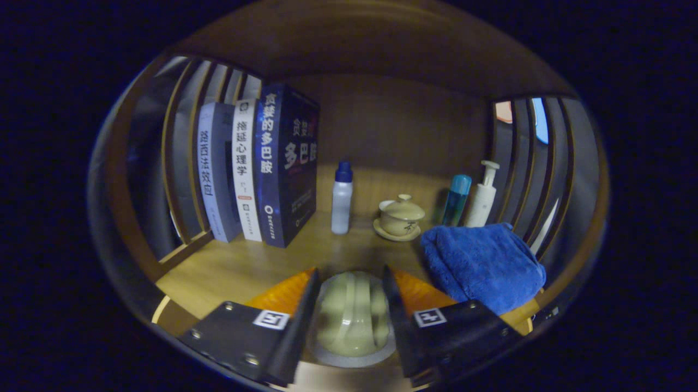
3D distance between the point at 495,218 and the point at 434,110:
28.9 cm.
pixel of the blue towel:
482,264
